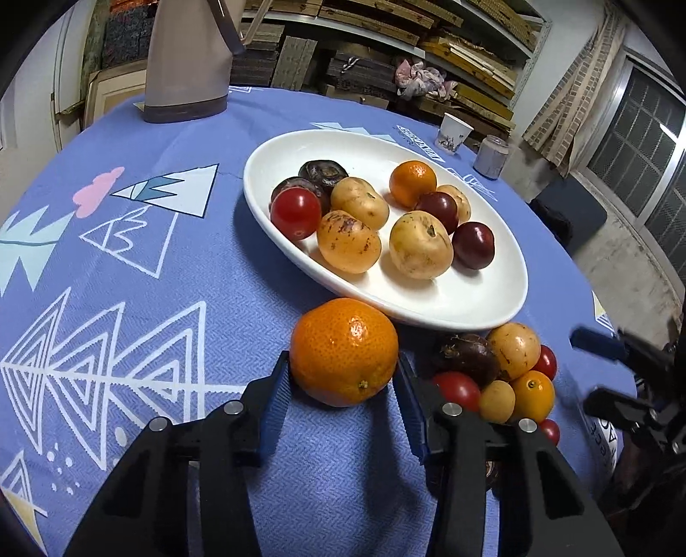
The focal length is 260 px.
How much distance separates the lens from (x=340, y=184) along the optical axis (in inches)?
6.83

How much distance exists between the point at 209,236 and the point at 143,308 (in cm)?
6.9

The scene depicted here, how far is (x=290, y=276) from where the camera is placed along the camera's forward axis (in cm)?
16.2

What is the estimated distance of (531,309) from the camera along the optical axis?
0.226 meters

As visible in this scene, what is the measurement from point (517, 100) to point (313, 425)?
2119 millimetres

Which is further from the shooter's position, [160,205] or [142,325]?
[160,205]

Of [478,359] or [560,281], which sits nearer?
[478,359]

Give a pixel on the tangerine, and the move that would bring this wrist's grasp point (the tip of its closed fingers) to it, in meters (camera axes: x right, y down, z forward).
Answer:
[344,351], offset (0.000, -0.013, -0.036)

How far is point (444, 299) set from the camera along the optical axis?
0.593 ft

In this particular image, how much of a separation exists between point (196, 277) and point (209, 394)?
0.072 metres

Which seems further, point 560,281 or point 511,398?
point 560,281

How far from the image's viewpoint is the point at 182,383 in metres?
0.103

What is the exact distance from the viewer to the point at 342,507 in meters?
0.089

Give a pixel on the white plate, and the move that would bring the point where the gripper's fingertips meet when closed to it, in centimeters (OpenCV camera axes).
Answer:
[471, 300], offset (10.0, -2.8, 5.8)

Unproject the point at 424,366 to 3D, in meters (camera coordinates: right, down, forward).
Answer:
(0.048, 0.044, 0.149)

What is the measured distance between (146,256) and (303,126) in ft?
1.048

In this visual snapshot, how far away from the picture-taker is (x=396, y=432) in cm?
11.9

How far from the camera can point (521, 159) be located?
129.0 centimetres

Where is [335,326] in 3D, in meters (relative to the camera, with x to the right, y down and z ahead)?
(-0.003, 0.013, 0.099)
